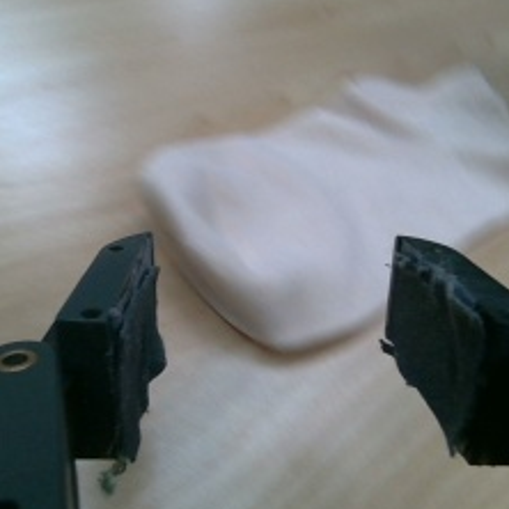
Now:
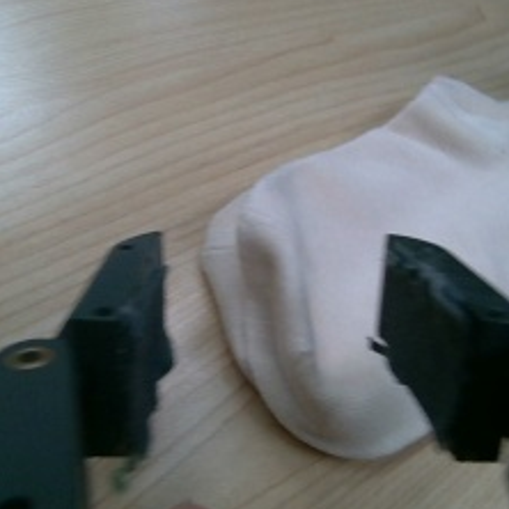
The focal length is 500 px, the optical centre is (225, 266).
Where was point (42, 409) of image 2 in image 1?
on the gripper
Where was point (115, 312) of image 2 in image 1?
on the gripper
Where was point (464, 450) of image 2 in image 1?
on the gripper
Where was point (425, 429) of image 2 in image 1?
out of view
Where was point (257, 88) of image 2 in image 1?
hidden
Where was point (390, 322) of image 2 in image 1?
on the gripper
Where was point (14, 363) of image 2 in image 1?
on the gripper
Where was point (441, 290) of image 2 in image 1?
on the gripper
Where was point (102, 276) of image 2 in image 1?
on the gripper
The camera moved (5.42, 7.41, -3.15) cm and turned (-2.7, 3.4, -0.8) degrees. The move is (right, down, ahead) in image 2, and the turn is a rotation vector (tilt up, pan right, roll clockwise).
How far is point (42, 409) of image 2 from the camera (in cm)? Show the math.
In image 1: it moves with the camera, so can't triangulate
Depth ≈ 5.9 cm
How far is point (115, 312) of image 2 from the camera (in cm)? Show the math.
In image 1: it moves with the camera, so can't triangulate
Depth ≈ 7.1 cm
